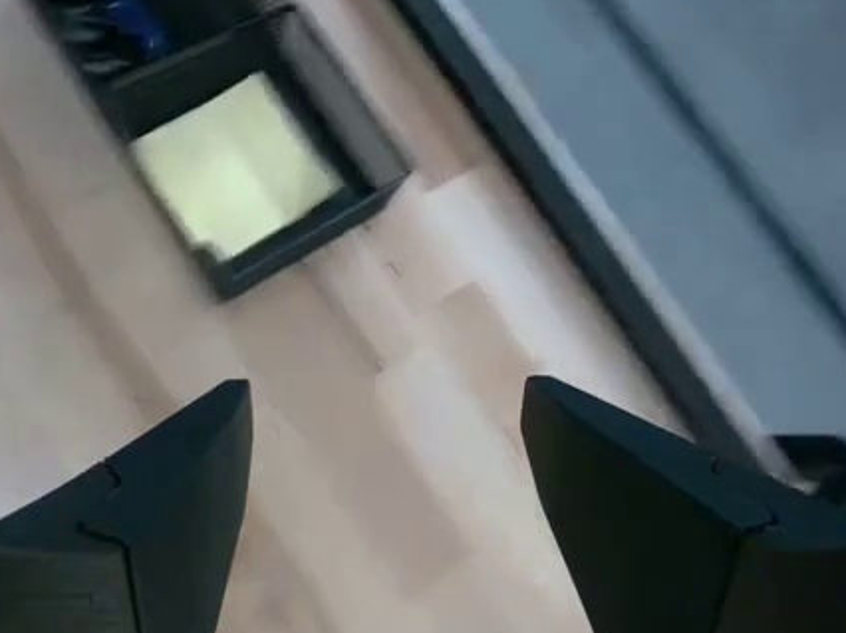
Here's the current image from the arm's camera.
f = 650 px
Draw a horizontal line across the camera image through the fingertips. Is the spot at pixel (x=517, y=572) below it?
yes
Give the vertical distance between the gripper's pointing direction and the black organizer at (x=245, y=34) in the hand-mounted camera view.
up by 68 millimetres
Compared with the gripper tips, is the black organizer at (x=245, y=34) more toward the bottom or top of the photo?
top
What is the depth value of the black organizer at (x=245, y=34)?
~319 millimetres
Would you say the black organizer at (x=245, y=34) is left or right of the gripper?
left
